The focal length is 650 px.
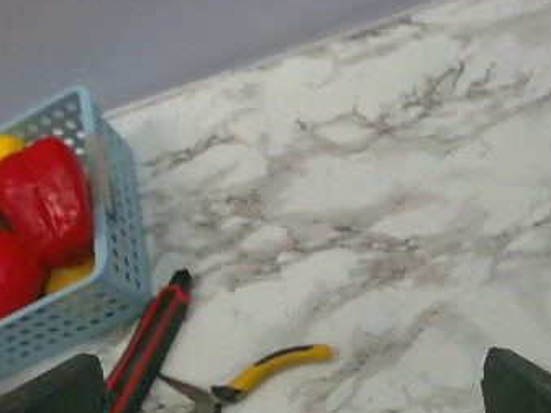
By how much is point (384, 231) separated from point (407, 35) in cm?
19.2

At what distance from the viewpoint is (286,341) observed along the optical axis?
0.48 m

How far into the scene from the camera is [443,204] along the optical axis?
480 millimetres

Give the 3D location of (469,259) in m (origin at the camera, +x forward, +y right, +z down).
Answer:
(0.449, 0.138, 0.038)

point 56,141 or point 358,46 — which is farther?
point 358,46

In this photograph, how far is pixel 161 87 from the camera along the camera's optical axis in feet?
2.23

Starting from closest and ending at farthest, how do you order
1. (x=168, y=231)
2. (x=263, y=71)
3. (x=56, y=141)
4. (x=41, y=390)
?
(x=41, y=390), (x=56, y=141), (x=168, y=231), (x=263, y=71)

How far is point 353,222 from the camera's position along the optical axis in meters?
0.51

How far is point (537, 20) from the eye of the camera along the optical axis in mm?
526

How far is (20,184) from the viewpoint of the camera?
0.49 meters

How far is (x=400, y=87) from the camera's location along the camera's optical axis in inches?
21.73

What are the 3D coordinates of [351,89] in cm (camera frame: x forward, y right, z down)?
(57.5, 6.7, -10.1)

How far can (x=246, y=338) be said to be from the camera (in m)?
0.50

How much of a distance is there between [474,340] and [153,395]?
0.26m

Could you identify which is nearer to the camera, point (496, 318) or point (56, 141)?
point (496, 318)

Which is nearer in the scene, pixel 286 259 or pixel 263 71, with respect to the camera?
pixel 286 259

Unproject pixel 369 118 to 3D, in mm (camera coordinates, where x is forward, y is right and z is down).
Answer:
(550, 80, -73)

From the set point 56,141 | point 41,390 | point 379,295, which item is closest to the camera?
point 41,390

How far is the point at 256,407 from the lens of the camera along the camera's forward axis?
464 mm

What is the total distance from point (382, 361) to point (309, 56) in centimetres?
30.7

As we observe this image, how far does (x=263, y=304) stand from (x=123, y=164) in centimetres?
20.0

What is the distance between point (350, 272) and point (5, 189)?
0.869 ft

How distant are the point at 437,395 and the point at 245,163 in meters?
0.27
